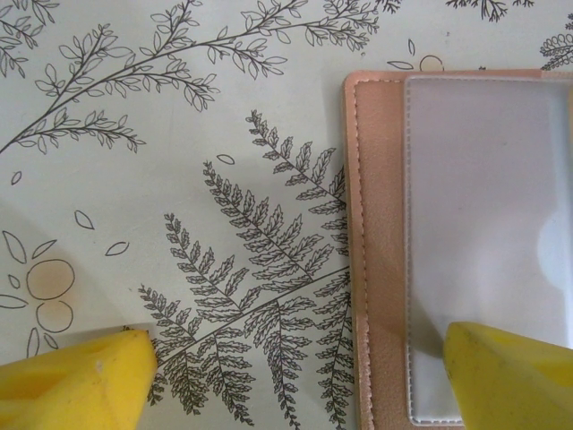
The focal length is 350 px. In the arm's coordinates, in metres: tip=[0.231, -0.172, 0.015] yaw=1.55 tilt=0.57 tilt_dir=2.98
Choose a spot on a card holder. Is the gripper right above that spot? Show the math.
Card holder: pixel (374, 98)
Where the gripper would land: (295, 340)
Error right in the image ≈ 0.025 m
Error up in the image ≈ 0.069 m
Image right, in the arm's axes = (cos(yaw), sin(yaw)) = (cos(1.55), sin(1.55)) = (0.021, 1.000)
Image up, in the arm's axes = (-sin(yaw), cos(yaw)) = (-1.000, 0.021)
Move = error right × image right + error up × image up = 0.025 × (0.021, 1.000) + 0.069 × (-1.000, 0.021) = (-0.068, 0.026) m
Goal = tip + move = (0.231, -0.172) + (-0.068, 0.026) = (0.163, -0.146) m
Distance to move = √((-0.068)² + 0.026²) = 0.073 m
Lined up (within 0.02 m)? 0.073 ≥ 0.02, so no
